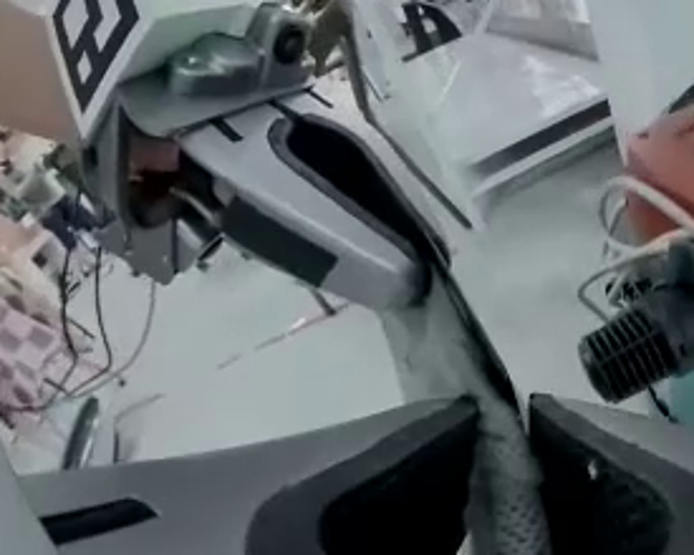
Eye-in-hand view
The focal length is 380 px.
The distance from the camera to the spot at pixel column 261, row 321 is 128 centimetres.
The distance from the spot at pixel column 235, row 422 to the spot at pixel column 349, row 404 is 35 centimetres.
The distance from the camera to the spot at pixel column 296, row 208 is 14 centimetres.
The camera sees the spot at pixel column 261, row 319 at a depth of 128 centimetres.
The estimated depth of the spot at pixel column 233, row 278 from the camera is 162 centimetres.
